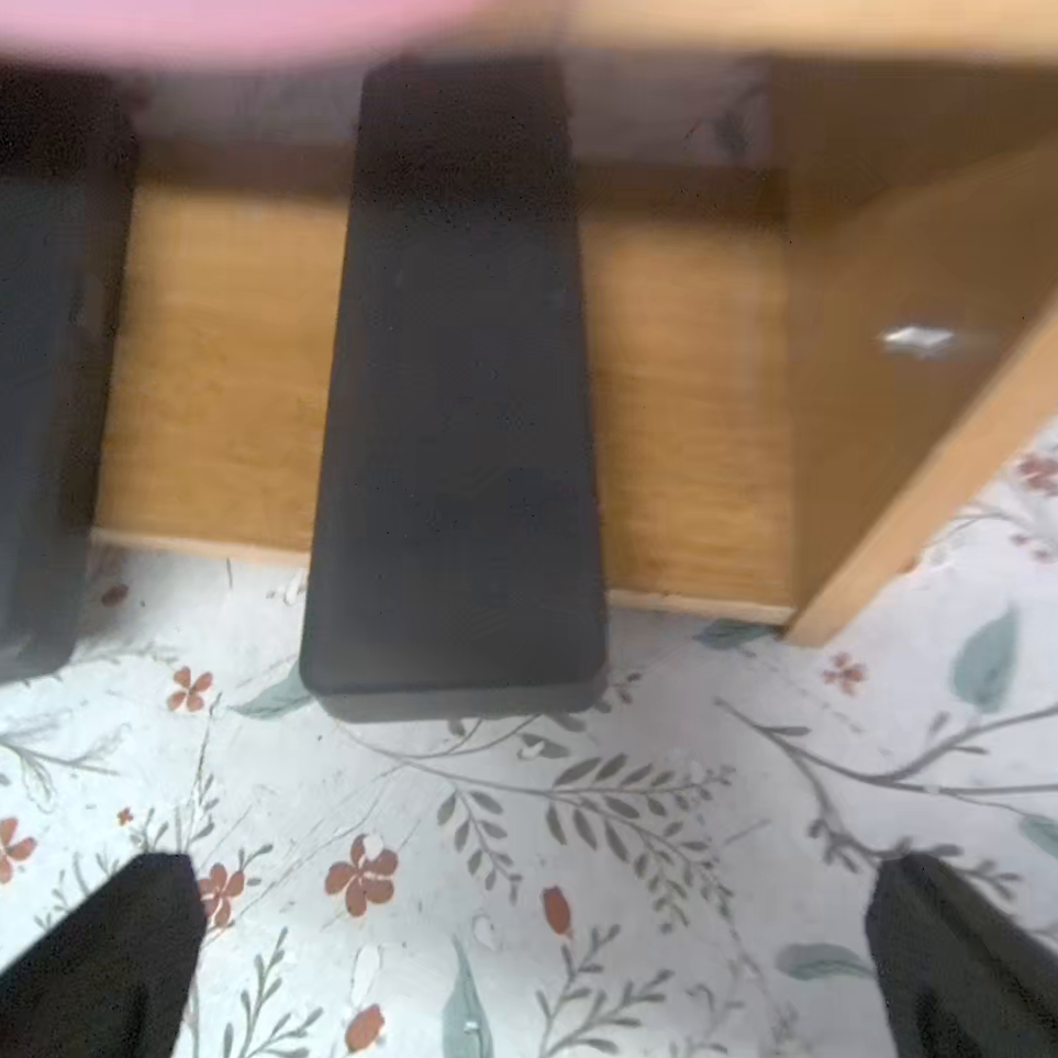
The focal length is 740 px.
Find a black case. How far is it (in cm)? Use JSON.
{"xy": [458, 610], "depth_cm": 16.8}
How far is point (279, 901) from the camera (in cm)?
18.4
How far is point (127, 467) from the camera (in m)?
0.22
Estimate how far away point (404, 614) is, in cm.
16.8
